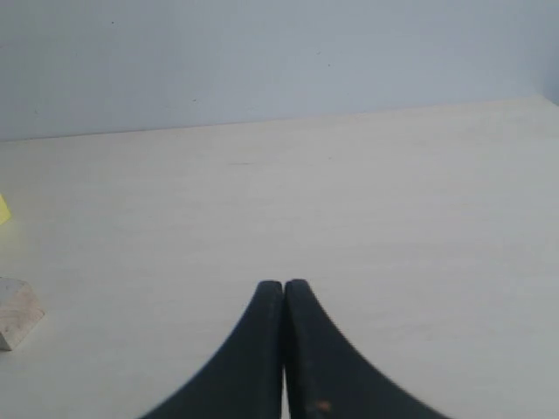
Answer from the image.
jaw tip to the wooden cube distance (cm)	31.0
